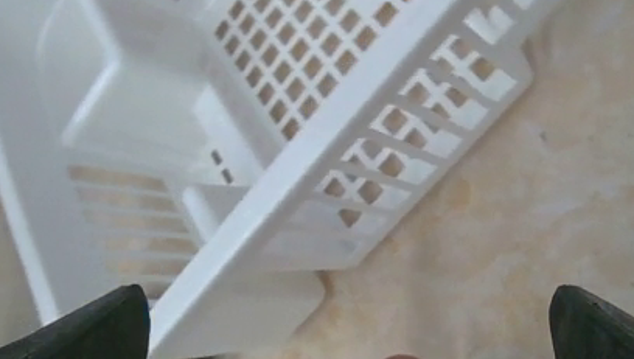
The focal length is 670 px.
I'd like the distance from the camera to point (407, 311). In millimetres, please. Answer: Estimated at 390 mm.
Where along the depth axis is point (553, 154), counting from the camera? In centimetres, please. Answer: About 35.1 cm.
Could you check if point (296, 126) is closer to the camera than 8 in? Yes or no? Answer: no
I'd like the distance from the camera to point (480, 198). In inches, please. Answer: Somewhere near 14.7 in.
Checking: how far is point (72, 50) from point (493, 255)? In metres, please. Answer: Estimated: 0.324 m.
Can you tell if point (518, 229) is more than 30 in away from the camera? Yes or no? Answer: no
